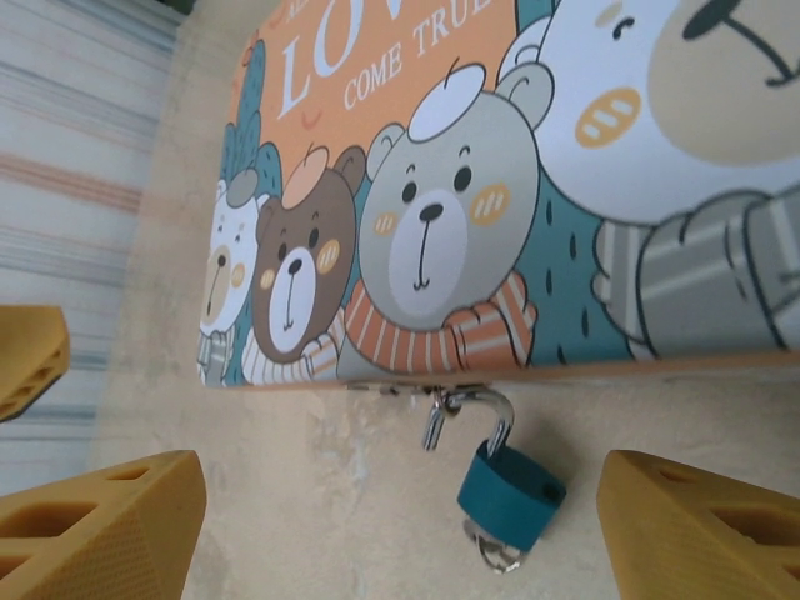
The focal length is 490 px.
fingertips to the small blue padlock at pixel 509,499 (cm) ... 4.7
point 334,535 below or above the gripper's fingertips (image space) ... below
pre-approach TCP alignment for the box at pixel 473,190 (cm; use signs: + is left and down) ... (-1.2, -5.2)
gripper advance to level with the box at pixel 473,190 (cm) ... 1.2
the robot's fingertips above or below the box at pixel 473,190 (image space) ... below
